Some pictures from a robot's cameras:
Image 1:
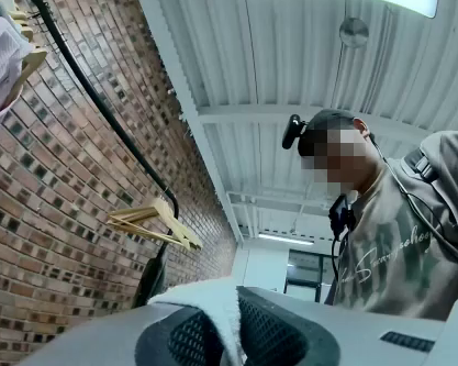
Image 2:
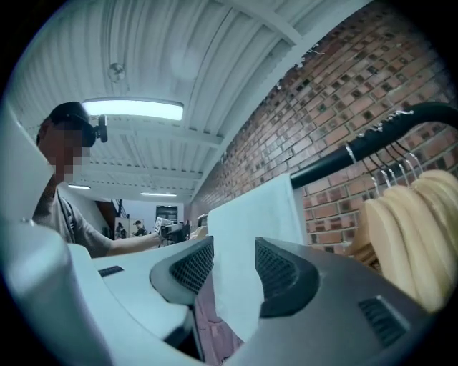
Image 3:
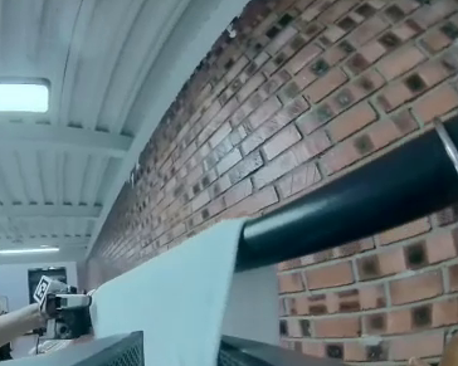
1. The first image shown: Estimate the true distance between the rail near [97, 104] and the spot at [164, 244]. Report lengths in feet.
2.1 feet.
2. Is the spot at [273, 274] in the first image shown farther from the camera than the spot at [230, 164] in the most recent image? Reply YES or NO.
YES.
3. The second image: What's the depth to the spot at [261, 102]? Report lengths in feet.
2.7 feet.
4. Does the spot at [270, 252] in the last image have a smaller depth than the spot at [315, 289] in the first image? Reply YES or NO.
YES.
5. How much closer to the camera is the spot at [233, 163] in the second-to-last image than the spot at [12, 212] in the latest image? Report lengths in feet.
0.9 feet.
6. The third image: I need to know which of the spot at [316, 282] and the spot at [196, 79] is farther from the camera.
The spot at [196, 79].
